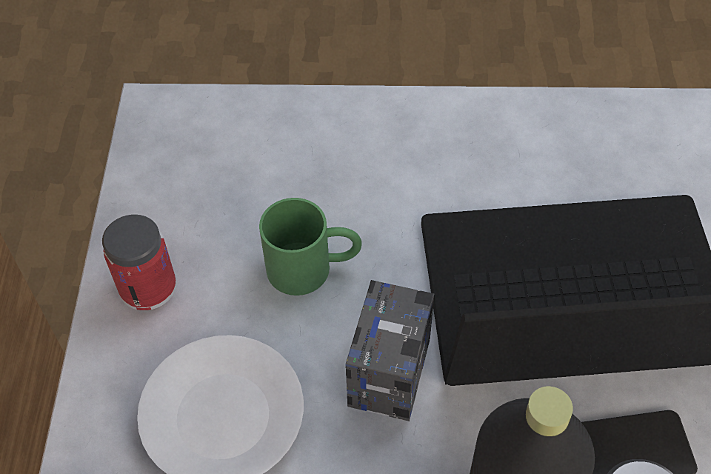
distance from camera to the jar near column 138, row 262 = 39.9 inches
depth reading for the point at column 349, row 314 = 42.6 inches
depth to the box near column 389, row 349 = 37.4 inches
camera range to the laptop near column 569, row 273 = 43.0 inches
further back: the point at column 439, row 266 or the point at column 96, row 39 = the point at column 96, row 39
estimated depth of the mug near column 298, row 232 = 44.0 inches
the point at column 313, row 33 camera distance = 105.4 inches
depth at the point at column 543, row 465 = 27.6 inches
